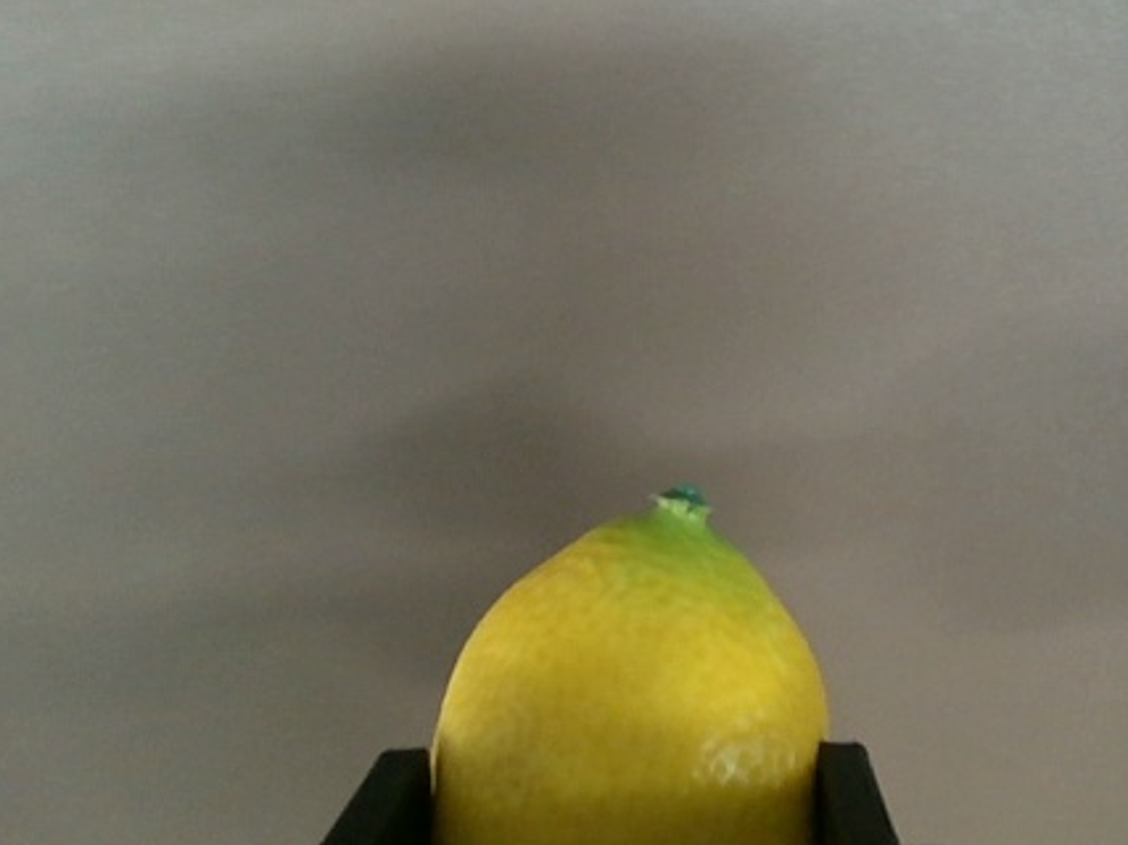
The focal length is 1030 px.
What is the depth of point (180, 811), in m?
0.340
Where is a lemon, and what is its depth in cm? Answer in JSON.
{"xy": [635, 701], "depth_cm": 13.1}
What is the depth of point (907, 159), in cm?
24.0
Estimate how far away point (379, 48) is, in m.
0.241
